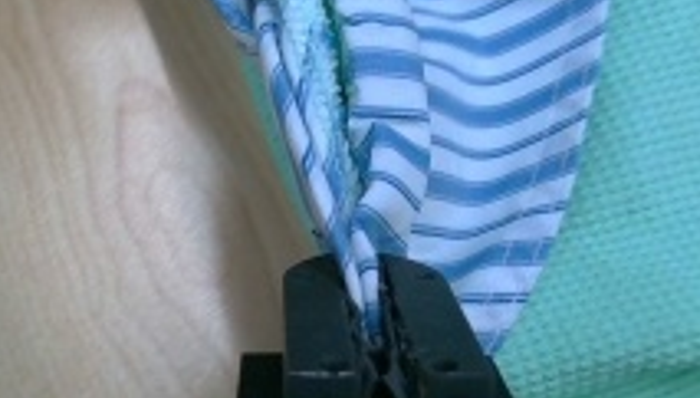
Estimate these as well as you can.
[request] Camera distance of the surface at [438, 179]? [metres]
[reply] I'd say 0.117 m.
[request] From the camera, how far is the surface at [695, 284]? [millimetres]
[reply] Its depth is about 139 mm.
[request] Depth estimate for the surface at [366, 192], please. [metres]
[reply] 0.099 m.
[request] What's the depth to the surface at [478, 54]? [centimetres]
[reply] 13.2 cm, roughly.
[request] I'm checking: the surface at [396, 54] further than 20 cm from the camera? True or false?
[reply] false
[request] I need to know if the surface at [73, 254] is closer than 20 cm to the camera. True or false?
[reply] true
